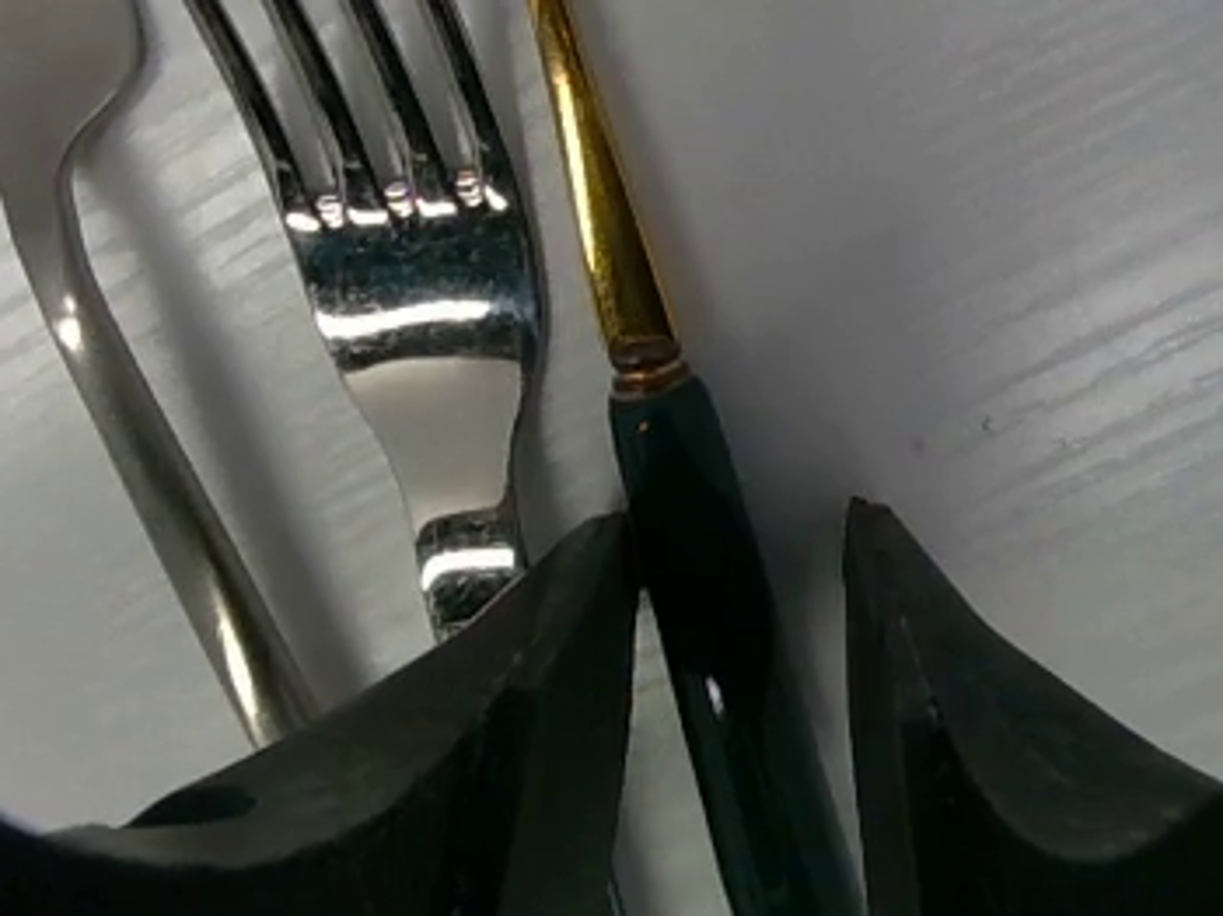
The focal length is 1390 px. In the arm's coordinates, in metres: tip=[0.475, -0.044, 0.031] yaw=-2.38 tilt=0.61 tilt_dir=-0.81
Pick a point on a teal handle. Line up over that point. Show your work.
Teal handle: at (791, 889)
Where the gripper would land: (737, 538)
Error right in the picture ~ 0.006 m
Error up in the picture ~ -0.042 m
Picture right, in the arm's axes = (cos(yaw), sin(yaw)) = (cos(-2.38), sin(-2.38)) = (-0.724, -0.690)
Picture up, in the arm's axes = (-sin(yaw), cos(yaw)) = (0.690, -0.724)
Move = error right * picture right + error up * picture up = 0.006 * (-0.724, -0.690) + (-0.042) * (0.690, -0.724) = (-0.033, 0.026) m
Target = tip + move = (0.475, -0.044) + (-0.033, 0.026) = (0.442, -0.018) m
Length of the move = sqrt((-0.033)**2 + 0.026**2) = 0.042 m
Lined up before moving (within 0.02 m)? 0.042 >= 0.02, so no
